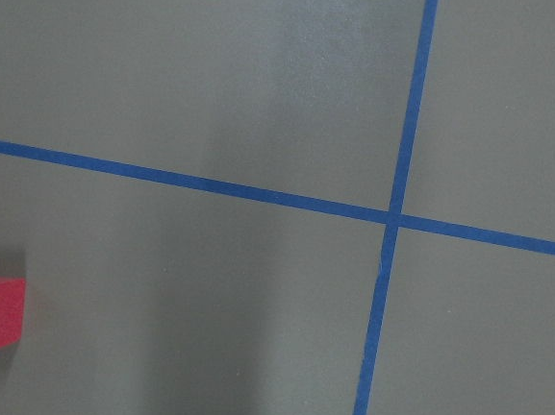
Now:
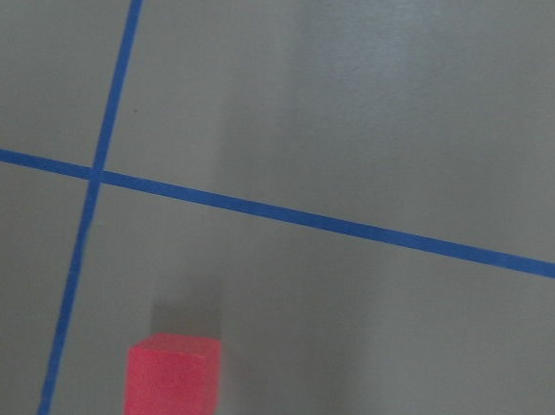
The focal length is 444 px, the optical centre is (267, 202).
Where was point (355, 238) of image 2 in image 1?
[175, 187]
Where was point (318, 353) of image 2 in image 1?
[142, 295]
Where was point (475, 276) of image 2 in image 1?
[281, 217]
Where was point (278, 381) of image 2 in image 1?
[105, 323]
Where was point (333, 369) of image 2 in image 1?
[155, 308]
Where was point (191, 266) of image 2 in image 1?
[22, 219]
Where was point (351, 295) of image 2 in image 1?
[172, 240]
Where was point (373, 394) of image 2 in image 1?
[192, 329]
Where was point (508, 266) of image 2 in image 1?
[309, 208]
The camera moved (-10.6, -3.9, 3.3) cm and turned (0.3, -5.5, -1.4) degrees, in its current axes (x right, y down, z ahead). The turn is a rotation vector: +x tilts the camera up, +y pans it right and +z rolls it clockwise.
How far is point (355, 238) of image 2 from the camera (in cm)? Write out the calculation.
In image 1: (175, 187)
Lens distortion: small
With the camera's turn undone = (175, 187) rotated by (-0.3, 5.5, 1.4) degrees = (219, 188)
Disparity in x = 219 - 355 = -136 px
Pixels from centre = 219 - 267 = -48 px
Depth = (focal length * move right - pixels from centre * move ahead) / disparity = (444 * (-10.6) - (-48) * 3.3) / (-136) = (-4706.4 - (-158.4)) / (-136) = -4548 / (-136) = 33.4 cm
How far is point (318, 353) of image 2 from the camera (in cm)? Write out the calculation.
In image 1: (142, 295)
Lens distortion: small
With the camera's turn undone = (142, 295) rotated by (-0.3, 5.5, 1.4) degrees = (185, 293)
Disparity in x = 185 - 318 = -133 px
Pixels from centre = 185 - 267 = -82 px
Depth = (focal length * move right - pixels from centre * move ahead) / disparity = (444 * (-10.6) - (-82) * 3.3) / (-133) = (-4706.4 - (-270.6)) / (-133) = -4435.8 / (-133) = 33.4 cm
